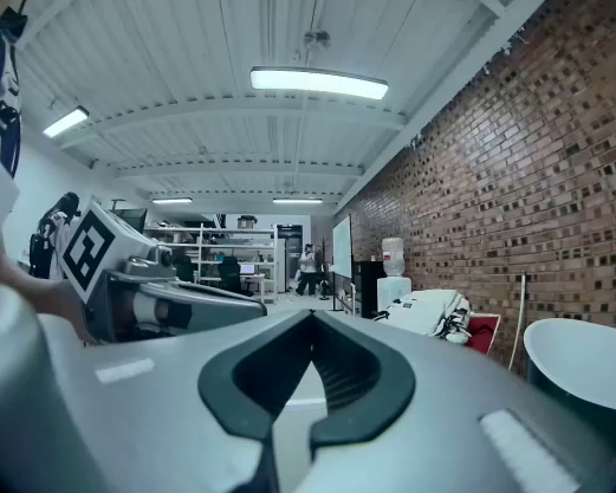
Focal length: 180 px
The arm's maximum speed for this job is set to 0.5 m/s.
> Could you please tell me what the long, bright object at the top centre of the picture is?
It is a rectangular ceiling light that is switched on.
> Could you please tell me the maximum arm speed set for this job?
0.5 m/s
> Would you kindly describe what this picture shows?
A wide-angle view from a gripper shows a workshop-like room with a brick wall on the right, shelves and people in the background, a water dispenser, and a device bearing a black-and-white square marker on the left.
> As seen in the photo, which lies farther from the camera: point 229,160 or point 375,93?
point 229,160
> Check whether the distance from the camera to point 299,153 is below 6.6 meters. Return a boolean.
true
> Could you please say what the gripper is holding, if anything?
The gripper doesn't appear to be holding anything.
> Is the point at pixel 427,310 at less than 0.9 meters from the camera? Return a boolean.
true
